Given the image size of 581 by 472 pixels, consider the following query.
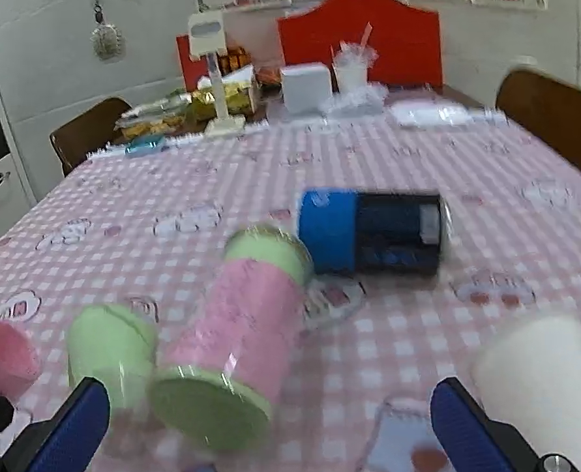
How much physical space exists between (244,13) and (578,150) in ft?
3.124

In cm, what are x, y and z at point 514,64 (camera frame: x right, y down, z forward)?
(73.1, -57.0, 108.3)

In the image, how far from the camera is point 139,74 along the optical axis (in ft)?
3.818

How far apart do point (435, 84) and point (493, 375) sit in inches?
38.11

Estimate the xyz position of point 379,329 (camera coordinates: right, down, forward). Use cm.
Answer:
(6.2, 6.4, 26.8)

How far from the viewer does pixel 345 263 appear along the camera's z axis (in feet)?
0.985

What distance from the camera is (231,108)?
0.796 metres

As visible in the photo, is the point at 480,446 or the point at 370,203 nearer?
the point at 480,446

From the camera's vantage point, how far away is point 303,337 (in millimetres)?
271

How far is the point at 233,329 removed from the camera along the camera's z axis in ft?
0.629

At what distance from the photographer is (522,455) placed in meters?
0.069

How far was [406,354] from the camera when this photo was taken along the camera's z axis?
0.802ft

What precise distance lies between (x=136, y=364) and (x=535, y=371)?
21.1cm

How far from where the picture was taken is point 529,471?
0.064 metres

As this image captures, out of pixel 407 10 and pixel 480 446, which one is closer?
pixel 480 446

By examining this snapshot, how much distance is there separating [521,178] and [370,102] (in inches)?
13.62

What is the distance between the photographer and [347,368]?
0.793ft

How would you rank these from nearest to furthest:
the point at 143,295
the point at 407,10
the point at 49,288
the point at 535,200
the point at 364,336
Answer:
the point at 364,336, the point at 143,295, the point at 49,288, the point at 535,200, the point at 407,10

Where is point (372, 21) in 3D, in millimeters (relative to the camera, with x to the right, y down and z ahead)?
(208, -536, 886)

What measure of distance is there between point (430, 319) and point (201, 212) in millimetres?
288

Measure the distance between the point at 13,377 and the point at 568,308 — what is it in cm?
35.6

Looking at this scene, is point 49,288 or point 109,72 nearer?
point 49,288

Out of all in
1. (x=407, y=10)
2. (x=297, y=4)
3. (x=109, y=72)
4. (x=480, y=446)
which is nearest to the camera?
(x=480, y=446)
